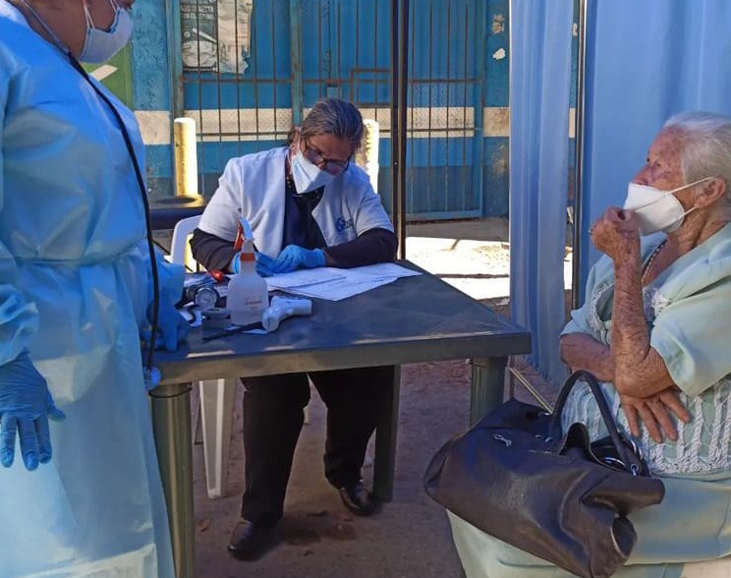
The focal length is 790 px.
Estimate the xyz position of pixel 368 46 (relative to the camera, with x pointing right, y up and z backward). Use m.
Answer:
(0.03, 2.42, -7.77)

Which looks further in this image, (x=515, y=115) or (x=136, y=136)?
(x=515, y=115)

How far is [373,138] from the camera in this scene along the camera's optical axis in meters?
7.11

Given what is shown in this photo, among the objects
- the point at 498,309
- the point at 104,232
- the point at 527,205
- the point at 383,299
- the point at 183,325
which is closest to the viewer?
the point at 104,232

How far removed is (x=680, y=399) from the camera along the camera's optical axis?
1699mm

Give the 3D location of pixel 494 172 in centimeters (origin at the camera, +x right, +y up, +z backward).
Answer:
(139, 126, -851)

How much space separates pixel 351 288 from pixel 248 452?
661mm

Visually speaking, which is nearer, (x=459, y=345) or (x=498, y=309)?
(x=459, y=345)

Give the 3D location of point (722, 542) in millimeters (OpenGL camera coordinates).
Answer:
(739, -521, -1696)

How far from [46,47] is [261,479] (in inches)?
61.1

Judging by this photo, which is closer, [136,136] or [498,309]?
[136,136]

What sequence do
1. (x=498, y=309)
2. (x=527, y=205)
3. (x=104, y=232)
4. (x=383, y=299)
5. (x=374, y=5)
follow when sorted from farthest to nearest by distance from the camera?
1. (x=374, y=5)
2. (x=498, y=309)
3. (x=527, y=205)
4. (x=383, y=299)
5. (x=104, y=232)

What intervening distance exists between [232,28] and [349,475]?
5.55 m

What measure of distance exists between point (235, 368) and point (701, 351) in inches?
38.6

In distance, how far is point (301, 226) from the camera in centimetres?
286

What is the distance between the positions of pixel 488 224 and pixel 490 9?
7.30 feet

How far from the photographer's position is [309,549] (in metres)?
2.63

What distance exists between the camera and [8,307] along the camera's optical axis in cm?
139

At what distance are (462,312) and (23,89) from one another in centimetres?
121

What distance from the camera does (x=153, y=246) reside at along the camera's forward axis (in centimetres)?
191

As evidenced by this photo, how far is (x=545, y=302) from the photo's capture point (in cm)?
355

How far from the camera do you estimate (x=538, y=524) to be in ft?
5.16

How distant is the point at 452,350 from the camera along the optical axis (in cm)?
192
